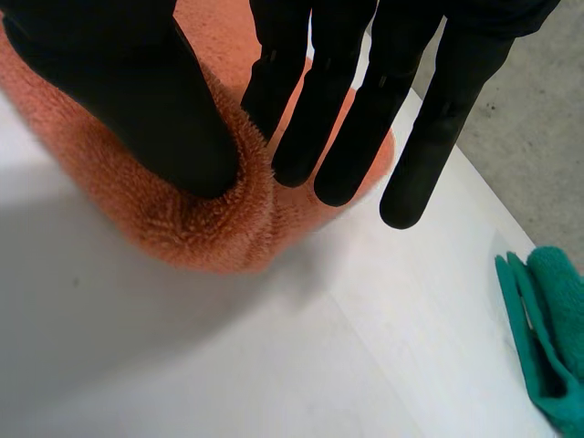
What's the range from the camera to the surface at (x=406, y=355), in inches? 7.7 inches
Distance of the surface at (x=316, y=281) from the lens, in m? 0.181 meters
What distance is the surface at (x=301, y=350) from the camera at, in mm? 149 millimeters
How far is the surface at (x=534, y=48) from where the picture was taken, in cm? 53.1 centimeters
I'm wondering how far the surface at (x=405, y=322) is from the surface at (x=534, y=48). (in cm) 53.6 centimeters
